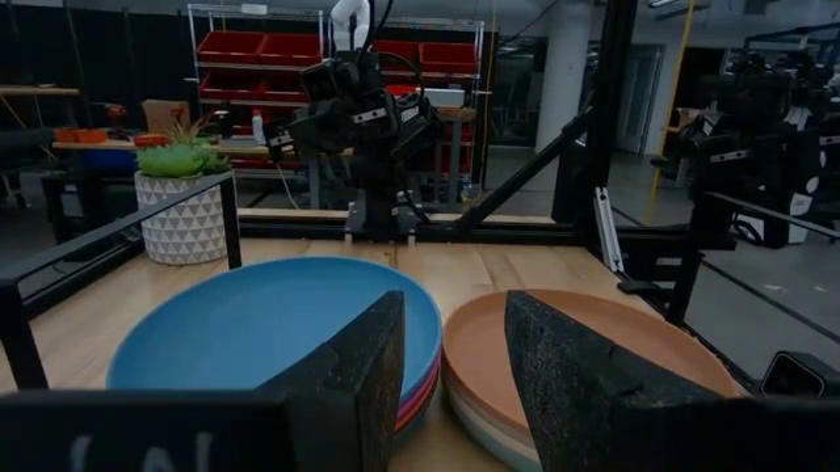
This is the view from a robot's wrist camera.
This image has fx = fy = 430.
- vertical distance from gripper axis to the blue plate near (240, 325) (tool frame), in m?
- down by 0.118 metres
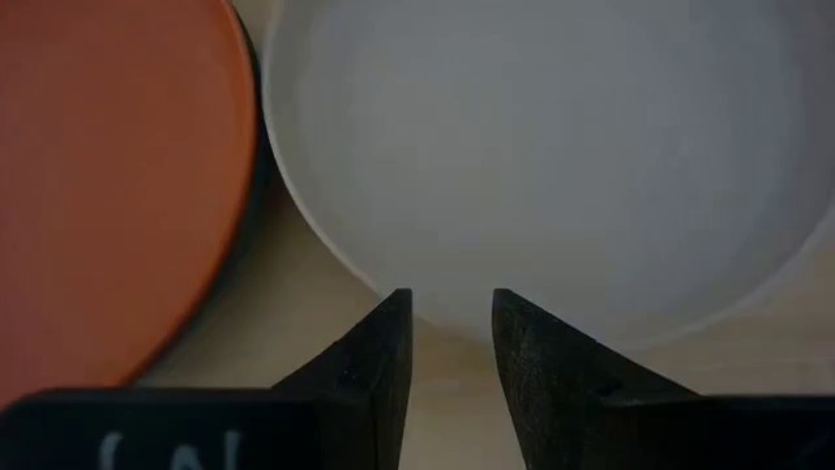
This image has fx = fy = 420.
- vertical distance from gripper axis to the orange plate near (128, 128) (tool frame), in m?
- up by 0.040 metres
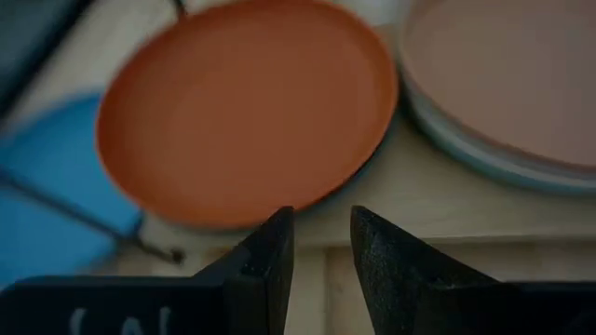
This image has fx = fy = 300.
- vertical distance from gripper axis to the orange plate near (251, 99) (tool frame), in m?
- up by 0.029 metres
